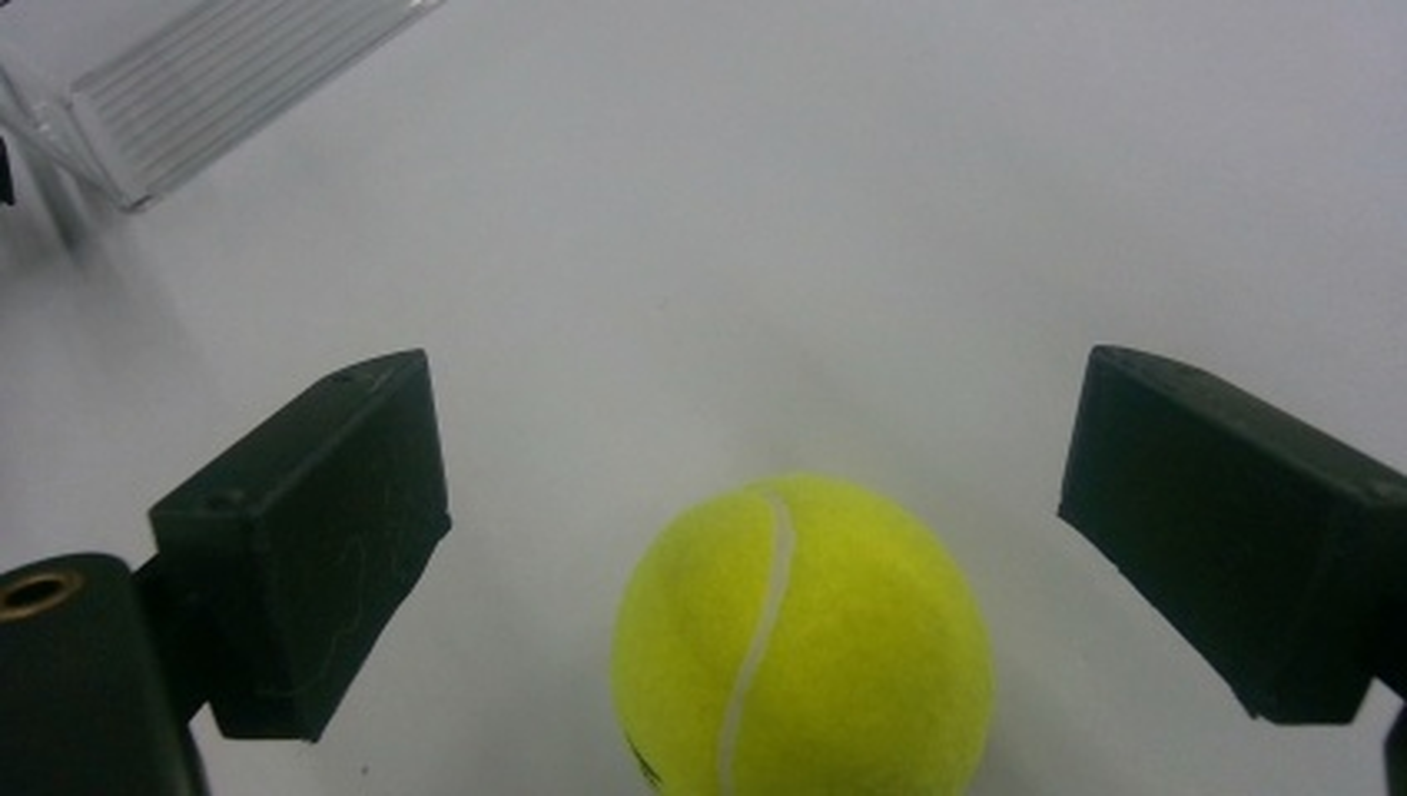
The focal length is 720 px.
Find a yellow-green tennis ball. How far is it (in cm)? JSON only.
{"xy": [804, 655], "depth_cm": 10.1}
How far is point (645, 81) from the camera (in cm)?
24.7
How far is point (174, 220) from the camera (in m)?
0.263
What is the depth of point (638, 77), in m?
0.248
